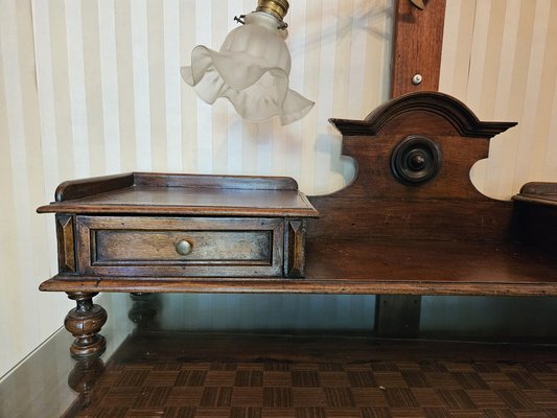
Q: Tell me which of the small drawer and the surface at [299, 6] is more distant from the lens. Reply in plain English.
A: I think the surface at [299, 6].
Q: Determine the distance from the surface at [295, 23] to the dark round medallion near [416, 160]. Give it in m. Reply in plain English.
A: About 0.316 m, straight-line.
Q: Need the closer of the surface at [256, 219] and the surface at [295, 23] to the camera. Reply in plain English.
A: The nearer one is the surface at [256, 219].
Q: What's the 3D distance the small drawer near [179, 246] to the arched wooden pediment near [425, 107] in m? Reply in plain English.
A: About 0.459 m, straight-line.
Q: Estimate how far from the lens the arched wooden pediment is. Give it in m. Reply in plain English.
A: Roughly 0.732 m from the viewpoint.
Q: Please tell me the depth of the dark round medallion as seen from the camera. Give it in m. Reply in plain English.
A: Somewhere near 0.739 m.
